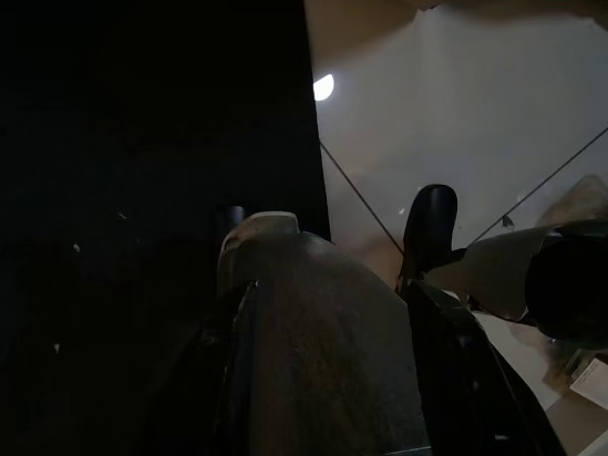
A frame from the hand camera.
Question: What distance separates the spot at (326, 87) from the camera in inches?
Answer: 24.0 inches or so.

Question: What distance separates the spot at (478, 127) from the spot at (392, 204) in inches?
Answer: My estimate is 6.9 inches.

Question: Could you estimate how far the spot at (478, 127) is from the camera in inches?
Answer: Estimated at 26.3 inches.

